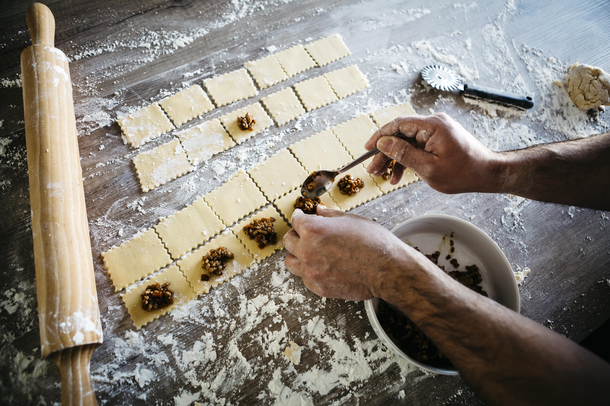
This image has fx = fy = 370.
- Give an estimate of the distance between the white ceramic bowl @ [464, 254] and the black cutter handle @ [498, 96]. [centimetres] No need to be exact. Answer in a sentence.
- The straight-line distance between the white ceramic bowl @ [464, 254] and the black cutter handle @ [498, 96] is 23 centimetres.
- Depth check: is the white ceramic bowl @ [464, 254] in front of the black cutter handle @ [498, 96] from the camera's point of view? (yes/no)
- yes
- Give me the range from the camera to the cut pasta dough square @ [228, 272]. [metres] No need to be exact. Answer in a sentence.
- From the lens, the cut pasta dough square @ [228, 272] is about 0.41 metres away.
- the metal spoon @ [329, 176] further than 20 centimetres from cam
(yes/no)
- yes
